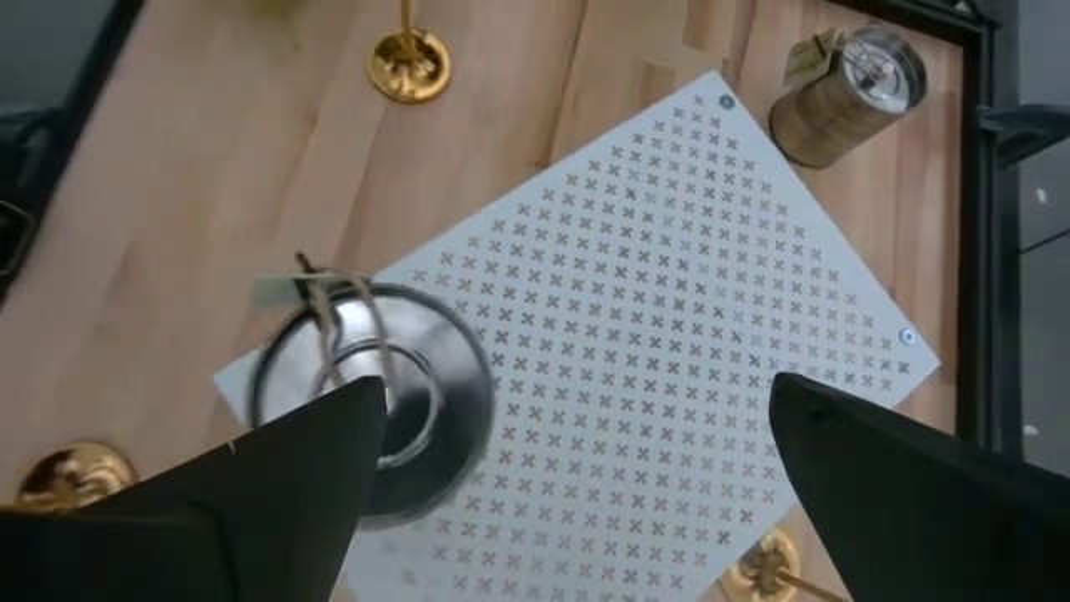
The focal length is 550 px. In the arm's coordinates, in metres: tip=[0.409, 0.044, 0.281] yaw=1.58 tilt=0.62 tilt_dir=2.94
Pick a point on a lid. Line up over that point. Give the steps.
Lid: at (452, 402)
Going straight down, the gripper lands at: (501, 422)
Gap right in the picture ≈ -0.025 m
Gap up in the picture ≈ 0.004 m
Picture right, in the arm's axes = (cos(yaw), sin(yaw)) = (cos(1.58), sin(1.58)) = (-0.009, 1.000)
Picture up, in the arm's axes = (-sin(yaw), cos(yaw)) = (-1.000, -0.009)
Move = gap right × picture right + gap up × picture up = -0.025 × (-0.009, 1.000) + 0.004 × (-1.000, -0.009) = (-0.004, -0.025) m
Target = tip + move = (0.409, 0.044) + (-0.004, -0.025) = (0.405, 0.019) m
Length of the move = √((-0.004)² + (-0.025)²) = 0.025 m
Lined up to begin with (within 0.02 m)? 0.025 ≥ 0.02, so no
